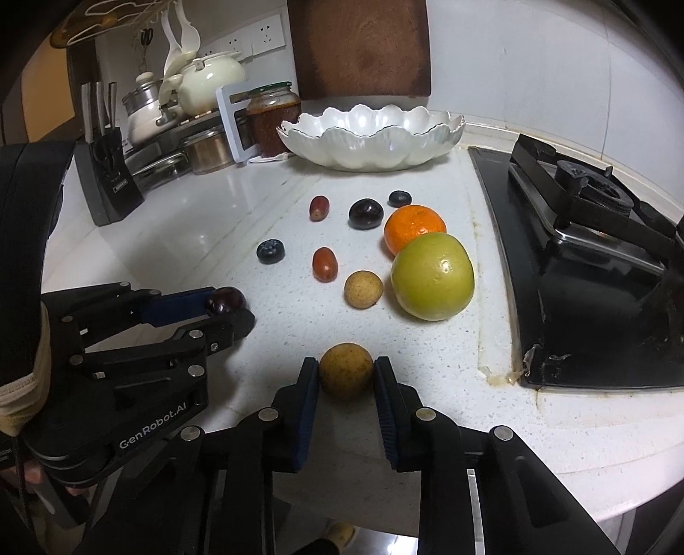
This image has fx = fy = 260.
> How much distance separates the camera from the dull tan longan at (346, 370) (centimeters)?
10.8cm
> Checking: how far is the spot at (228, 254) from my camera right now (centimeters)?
22.3cm
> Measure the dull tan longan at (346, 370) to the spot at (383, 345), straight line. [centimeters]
4.0cm
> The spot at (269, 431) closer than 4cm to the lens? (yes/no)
no
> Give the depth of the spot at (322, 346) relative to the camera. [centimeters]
14.6cm
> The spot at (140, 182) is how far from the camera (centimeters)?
48.6cm
